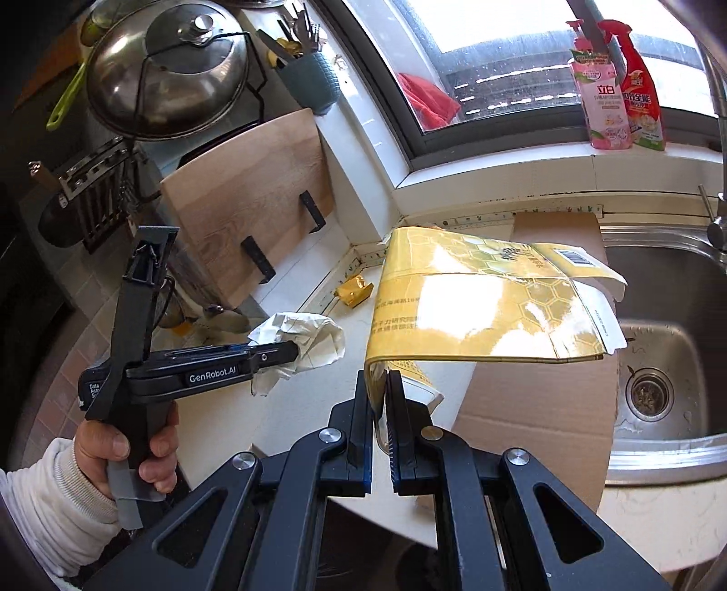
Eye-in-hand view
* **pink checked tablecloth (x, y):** Pink checked tablecloth not visible
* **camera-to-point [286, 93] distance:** 41.2 cm
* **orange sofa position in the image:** No orange sofa in this image
